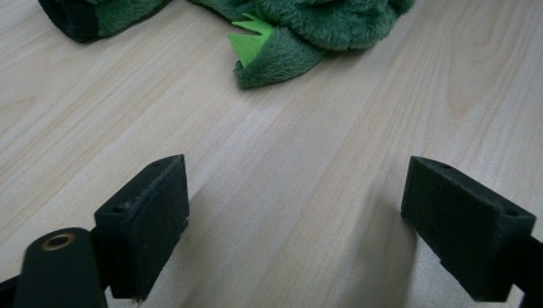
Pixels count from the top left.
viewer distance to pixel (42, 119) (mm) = 122
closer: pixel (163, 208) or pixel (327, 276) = pixel (163, 208)
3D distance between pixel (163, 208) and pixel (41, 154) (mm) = 80
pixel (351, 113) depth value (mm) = 124
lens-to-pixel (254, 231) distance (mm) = 100
